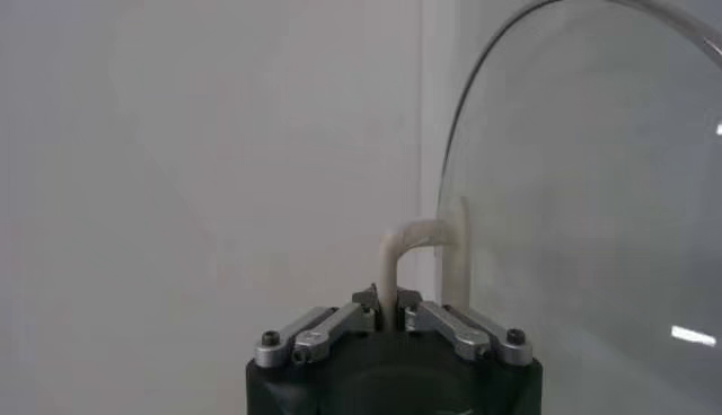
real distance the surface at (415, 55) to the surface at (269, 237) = 35 centimetres.
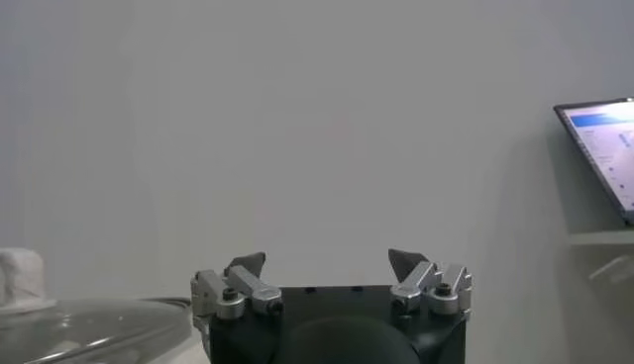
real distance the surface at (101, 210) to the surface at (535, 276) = 79 centimetres.
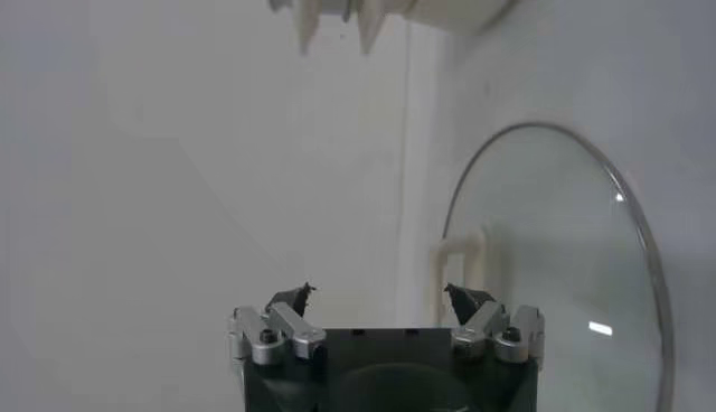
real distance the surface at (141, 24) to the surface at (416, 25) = 44 centimetres.
